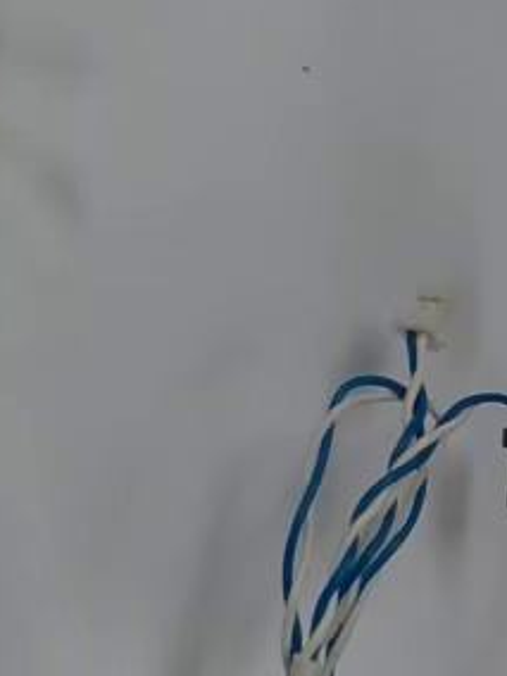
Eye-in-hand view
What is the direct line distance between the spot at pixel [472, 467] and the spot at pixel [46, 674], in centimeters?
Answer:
6.8 centimeters.
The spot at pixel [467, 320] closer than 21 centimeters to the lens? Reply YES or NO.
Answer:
YES.
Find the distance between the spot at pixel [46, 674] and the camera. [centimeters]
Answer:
12.9 centimeters.
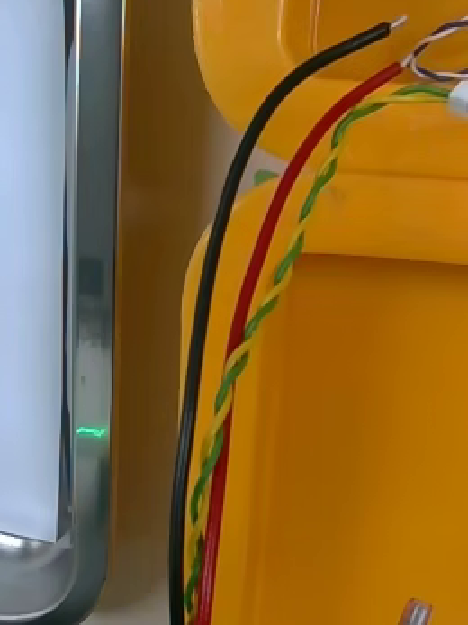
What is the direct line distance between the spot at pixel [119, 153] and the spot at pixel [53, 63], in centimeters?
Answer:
4.1 centimeters.
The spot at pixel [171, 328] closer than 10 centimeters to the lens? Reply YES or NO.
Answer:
NO.
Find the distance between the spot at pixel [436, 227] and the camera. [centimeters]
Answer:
13.5 centimeters.
